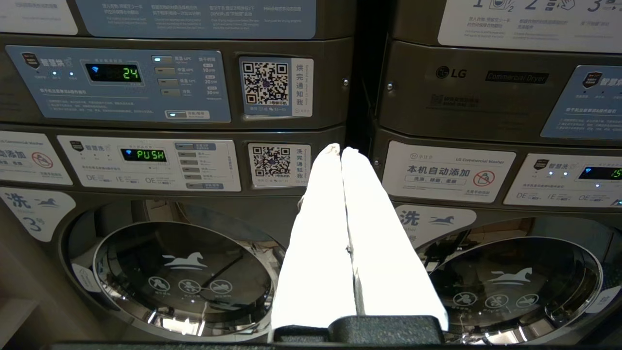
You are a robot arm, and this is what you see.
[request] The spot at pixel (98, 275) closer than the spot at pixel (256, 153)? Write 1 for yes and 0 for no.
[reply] 0
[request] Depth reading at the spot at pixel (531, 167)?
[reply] 49.4 cm
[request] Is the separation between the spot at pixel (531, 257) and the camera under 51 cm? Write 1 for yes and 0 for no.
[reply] 0
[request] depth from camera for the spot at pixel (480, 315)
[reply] 78.6 cm
